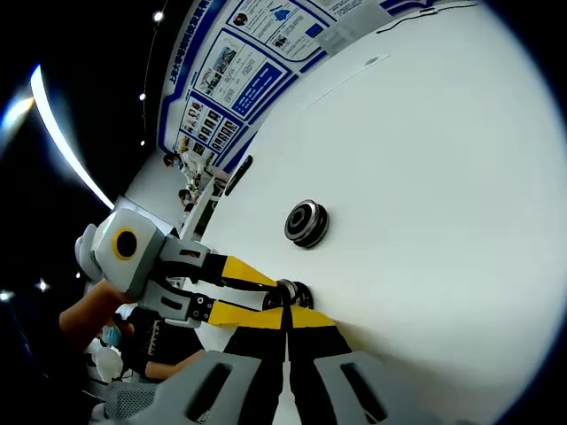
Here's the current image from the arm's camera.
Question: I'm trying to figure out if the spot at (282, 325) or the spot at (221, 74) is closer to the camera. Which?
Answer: spot at (282, 325)

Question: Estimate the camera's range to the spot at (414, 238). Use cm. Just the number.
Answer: 9.5

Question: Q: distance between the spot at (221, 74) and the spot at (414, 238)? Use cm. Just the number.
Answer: 267.3

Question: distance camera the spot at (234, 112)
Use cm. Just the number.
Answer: 231.0

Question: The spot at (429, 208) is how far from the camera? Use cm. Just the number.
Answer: 9.3

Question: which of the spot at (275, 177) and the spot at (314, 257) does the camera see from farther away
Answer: spot at (275, 177)

